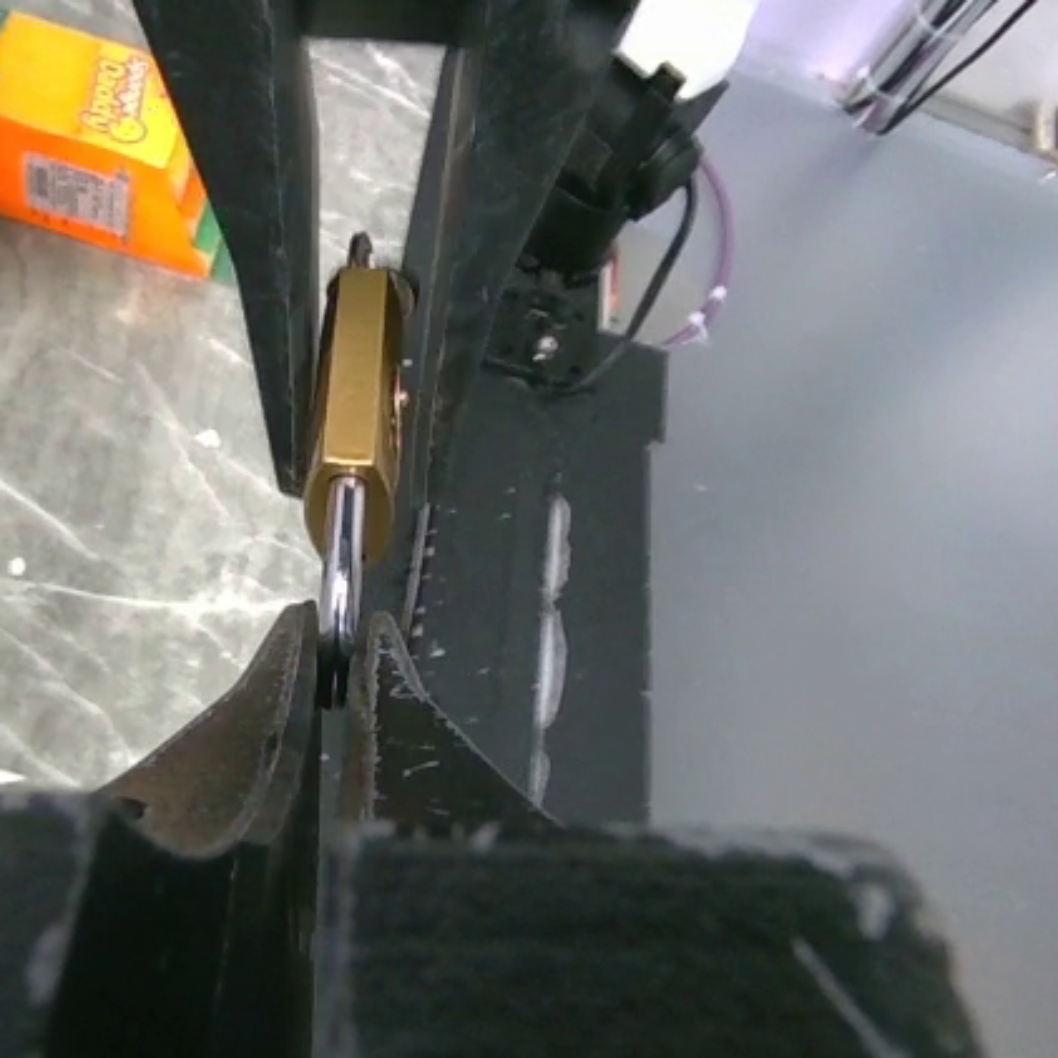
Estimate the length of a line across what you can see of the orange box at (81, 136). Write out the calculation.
Real size ≈ 9.4 cm
Edges: (53, 228), (112, 41)
Apparent size = sqrt((112 - 53)^2 + (228 - 41)^2) = 196 px
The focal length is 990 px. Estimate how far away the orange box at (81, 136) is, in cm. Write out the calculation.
Distance from the camera = focal length * real size / apparent size = 990 * 9.4 / 196 = 47.5 cm
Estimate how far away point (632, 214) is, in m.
0.510
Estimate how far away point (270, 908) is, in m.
0.061
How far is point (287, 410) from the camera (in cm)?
14.7
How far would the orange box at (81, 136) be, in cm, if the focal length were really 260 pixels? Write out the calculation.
Distance from the camera = focal length * real size / apparent size = 260 * 9.4 / 196 = 12.5 cm
